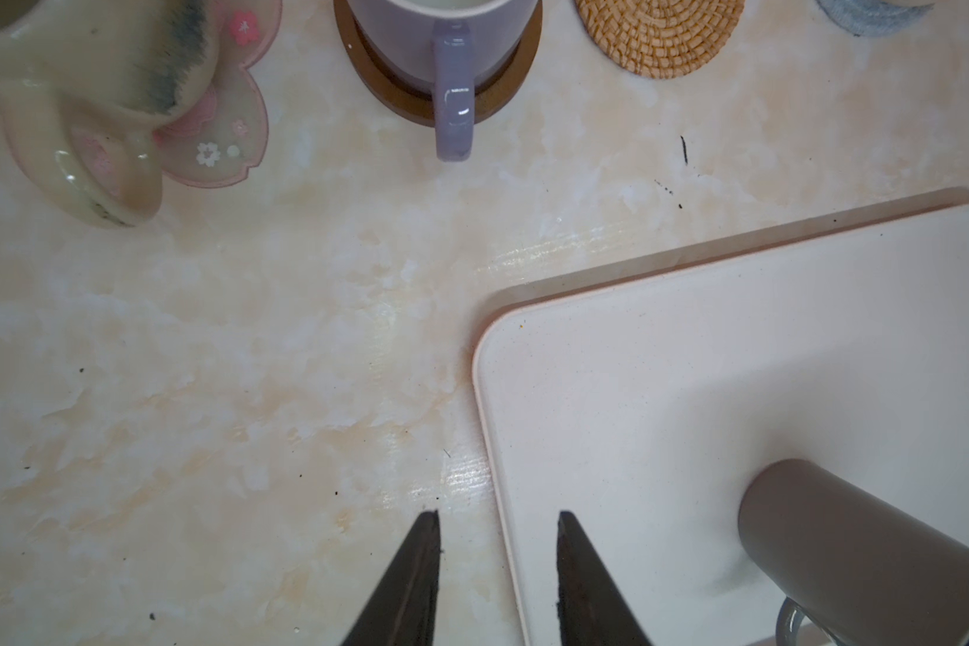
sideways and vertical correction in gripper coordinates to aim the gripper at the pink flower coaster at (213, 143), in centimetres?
15 left, 7 up
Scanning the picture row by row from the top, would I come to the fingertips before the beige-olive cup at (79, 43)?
no
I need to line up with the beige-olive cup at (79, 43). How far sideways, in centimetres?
13 left
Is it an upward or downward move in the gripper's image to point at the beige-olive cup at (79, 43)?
up
